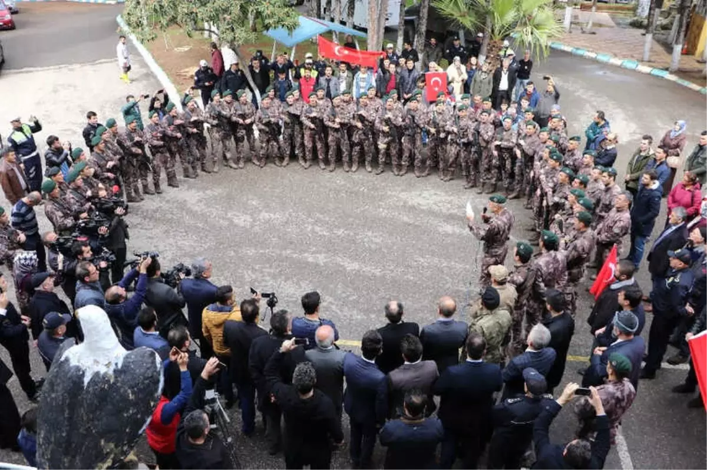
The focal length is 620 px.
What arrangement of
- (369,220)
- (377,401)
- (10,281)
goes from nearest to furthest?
1. (377,401)
2. (10,281)
3. (369,220)

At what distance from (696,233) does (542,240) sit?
72.3 inches

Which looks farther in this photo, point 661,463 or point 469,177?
point 469,177

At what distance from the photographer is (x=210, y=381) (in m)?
4.84

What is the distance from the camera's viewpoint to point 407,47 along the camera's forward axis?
16.1 m

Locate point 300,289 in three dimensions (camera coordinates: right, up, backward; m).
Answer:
(-0.76, -0.77, -8.73)

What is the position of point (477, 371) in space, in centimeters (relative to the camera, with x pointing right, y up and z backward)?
(102, -112, -507)

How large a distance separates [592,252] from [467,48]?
9.93 m

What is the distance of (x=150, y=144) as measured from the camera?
11.1 m

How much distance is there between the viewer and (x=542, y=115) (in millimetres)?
13133

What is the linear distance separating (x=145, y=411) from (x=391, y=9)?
70.0ft

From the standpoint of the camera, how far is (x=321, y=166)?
12.5 m

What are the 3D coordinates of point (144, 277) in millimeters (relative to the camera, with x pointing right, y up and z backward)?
(-2159, -442, -6367)

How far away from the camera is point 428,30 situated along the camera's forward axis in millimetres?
19844

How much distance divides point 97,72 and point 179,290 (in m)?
14.7

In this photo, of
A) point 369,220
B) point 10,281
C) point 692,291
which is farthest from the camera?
point 369,220

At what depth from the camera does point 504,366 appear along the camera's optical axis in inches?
267

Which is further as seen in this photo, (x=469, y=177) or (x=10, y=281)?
(x=469, y=177)

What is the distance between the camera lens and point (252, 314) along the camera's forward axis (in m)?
5.59

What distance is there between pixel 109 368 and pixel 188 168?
31.7 feet

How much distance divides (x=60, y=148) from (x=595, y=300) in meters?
8.80

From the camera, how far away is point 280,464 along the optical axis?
5891mm
